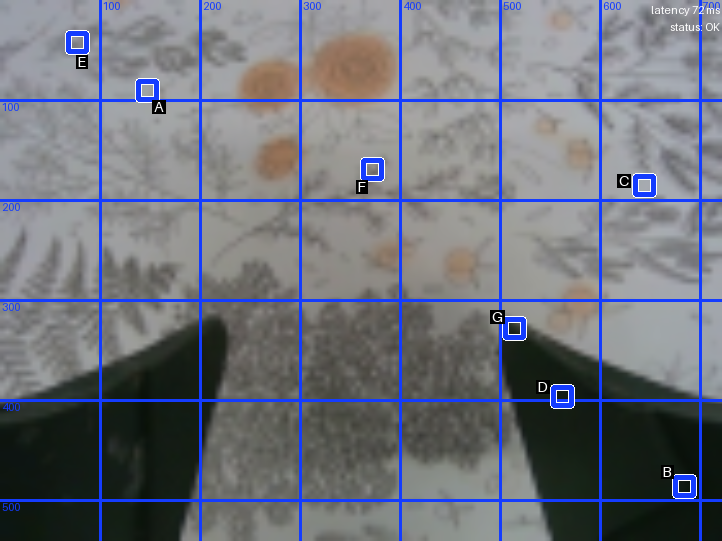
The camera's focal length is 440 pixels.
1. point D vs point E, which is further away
point E
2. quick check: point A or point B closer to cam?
point B
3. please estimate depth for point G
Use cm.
13.1cm
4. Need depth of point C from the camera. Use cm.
17.8cm
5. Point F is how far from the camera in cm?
19.3cm
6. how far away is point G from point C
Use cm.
9.9cm
